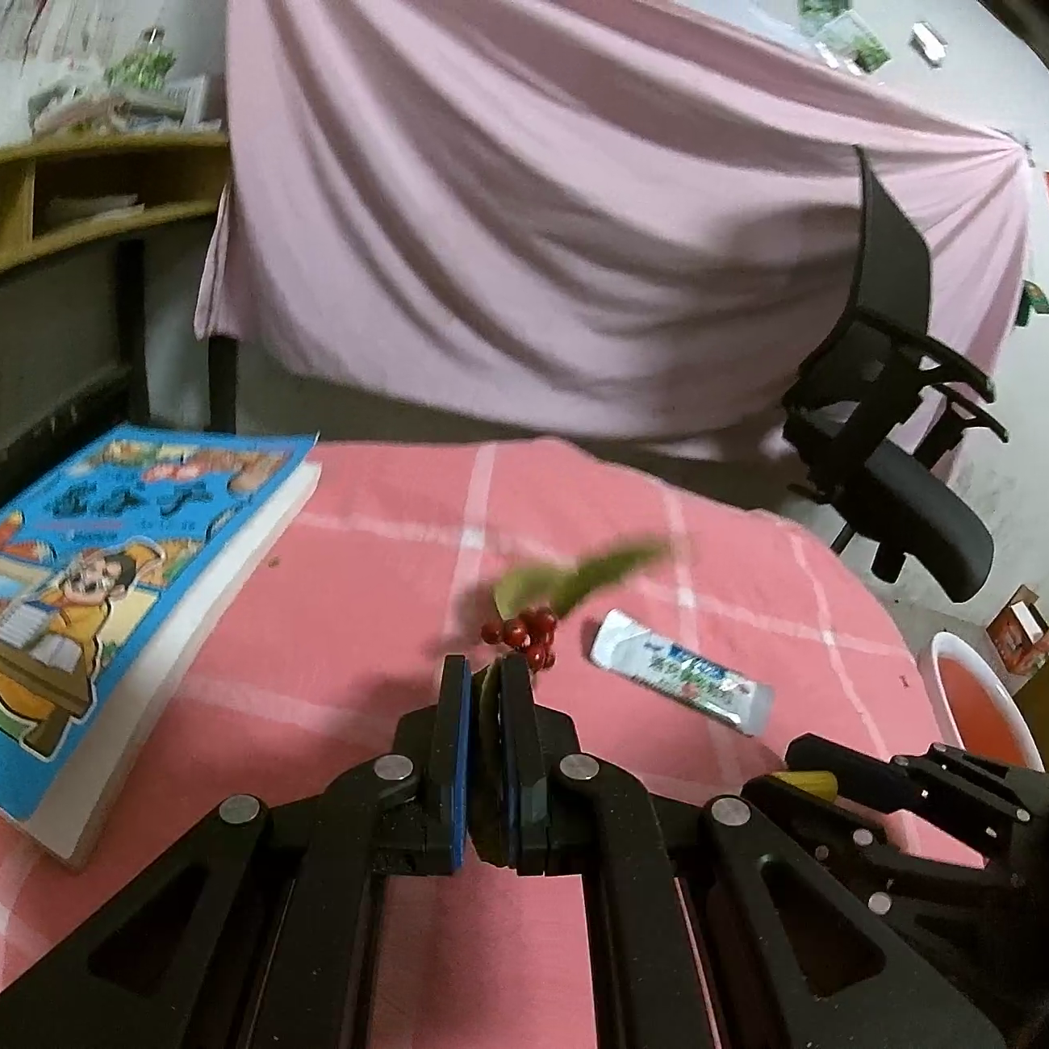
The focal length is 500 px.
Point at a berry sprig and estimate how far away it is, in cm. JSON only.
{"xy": [531, 632], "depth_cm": 14.0}
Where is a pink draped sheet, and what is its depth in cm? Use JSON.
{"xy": [566, 216], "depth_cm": 69.3}
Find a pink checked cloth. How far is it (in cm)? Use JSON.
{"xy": [334, 639], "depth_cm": 15.4}
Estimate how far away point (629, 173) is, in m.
0.65
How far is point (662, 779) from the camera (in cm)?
13.7
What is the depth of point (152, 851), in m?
0.09
